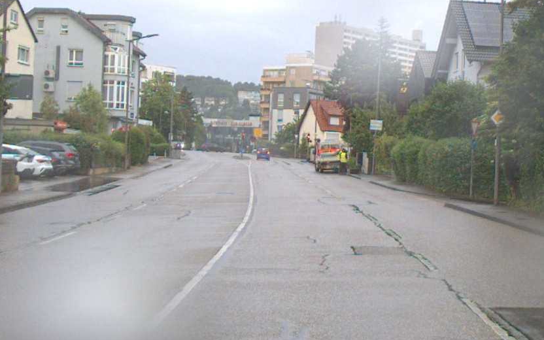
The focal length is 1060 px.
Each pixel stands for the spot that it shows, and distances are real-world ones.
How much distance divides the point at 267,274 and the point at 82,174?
146 feet

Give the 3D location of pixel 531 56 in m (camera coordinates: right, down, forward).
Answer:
(7.42, -3.10, 29.77)

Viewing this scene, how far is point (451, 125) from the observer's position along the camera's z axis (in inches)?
1888

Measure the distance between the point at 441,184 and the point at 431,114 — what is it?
3232mm

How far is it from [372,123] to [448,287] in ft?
191

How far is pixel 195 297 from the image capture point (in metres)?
11.9

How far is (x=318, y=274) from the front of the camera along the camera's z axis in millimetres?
14178

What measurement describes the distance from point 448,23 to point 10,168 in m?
38.4

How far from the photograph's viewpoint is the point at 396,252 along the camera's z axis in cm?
1775

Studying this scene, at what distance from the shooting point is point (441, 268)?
15.4 meters

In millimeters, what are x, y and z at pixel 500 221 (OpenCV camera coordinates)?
(5733, 1222, 26141)

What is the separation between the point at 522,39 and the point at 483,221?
7.74m

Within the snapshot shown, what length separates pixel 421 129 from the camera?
56564 mm

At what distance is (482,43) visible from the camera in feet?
206

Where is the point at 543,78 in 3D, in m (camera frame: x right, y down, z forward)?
(8.07, -2.60, 30.90)

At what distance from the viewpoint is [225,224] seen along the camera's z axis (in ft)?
79.9

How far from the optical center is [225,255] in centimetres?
1693
